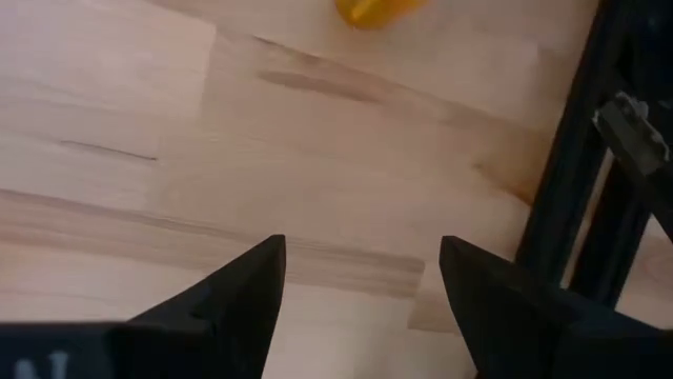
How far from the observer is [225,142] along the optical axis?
0.534 ft

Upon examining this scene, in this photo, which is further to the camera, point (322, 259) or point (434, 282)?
point (434, 282)

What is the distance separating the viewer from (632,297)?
0.254m

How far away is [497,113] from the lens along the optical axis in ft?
0.651

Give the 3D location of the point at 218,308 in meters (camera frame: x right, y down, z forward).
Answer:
(-0.021, 0.021, 0.060)

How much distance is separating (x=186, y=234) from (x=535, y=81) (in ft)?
0.702

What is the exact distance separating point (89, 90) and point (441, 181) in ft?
0.587

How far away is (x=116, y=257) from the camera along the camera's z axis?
0.160m

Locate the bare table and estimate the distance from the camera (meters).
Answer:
[363, 274], 0.196 meters

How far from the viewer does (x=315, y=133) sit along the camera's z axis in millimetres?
173

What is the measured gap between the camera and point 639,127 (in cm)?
16.8

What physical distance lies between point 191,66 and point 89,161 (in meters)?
0.062

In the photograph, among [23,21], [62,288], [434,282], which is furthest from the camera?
[434,282]

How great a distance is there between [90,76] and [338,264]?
0.147 meters

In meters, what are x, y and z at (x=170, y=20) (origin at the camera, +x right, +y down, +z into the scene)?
(-0.072, -0.075, 0.148)

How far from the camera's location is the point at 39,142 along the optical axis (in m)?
0.144

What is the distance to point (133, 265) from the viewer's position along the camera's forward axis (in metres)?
0.163
